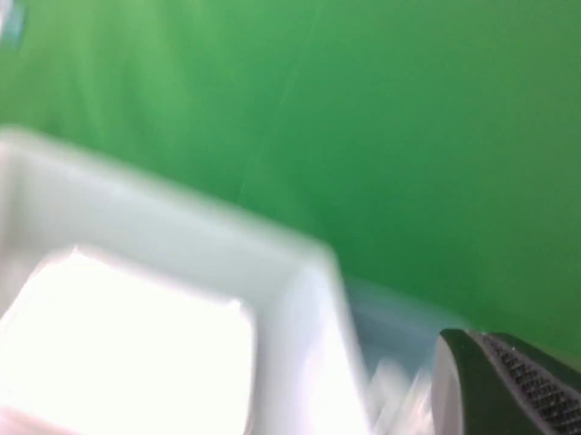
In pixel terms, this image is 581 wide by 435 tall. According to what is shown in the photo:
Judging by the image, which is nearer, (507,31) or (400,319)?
(507,31)

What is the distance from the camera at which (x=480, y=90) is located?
0.651 m

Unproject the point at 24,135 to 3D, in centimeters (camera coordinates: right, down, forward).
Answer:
(-30.3, -9.4, 61.9)

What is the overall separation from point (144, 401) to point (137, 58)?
36.3 cm

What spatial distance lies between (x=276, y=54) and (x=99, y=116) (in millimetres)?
213

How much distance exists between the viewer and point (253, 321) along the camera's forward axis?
2.215ft

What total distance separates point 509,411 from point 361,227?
24.58 inches

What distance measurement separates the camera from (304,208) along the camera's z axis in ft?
2.258

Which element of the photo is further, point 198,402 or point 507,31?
point 507,31

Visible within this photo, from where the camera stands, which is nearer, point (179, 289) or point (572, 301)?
point (179, 289)

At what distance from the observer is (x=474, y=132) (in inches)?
26.27

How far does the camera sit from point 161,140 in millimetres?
634

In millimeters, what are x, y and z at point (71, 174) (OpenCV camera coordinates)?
(-238, -47, 588)

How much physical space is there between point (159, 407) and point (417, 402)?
346 millimetres

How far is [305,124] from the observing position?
2.115ft

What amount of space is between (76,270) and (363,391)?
327 mm

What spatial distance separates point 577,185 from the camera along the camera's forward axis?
0.705 meters

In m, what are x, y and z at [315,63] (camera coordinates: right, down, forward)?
(0.028, -0.175, 0.623)

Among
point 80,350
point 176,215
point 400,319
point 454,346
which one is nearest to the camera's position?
point 454,346

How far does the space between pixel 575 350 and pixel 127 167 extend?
69.7 centimetres

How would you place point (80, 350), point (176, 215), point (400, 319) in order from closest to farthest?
point (80, 350) < point (176, 215) < point (400, 319)

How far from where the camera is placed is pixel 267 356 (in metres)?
0.636

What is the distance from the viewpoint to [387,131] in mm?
657
